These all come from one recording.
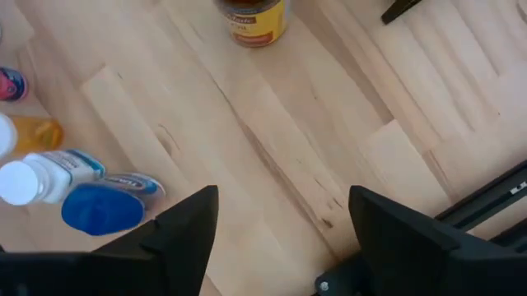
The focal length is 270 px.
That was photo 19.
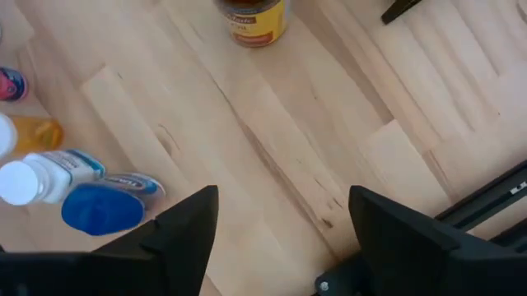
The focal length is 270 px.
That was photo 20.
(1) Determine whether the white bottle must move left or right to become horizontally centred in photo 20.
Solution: right
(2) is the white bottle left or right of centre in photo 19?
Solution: left
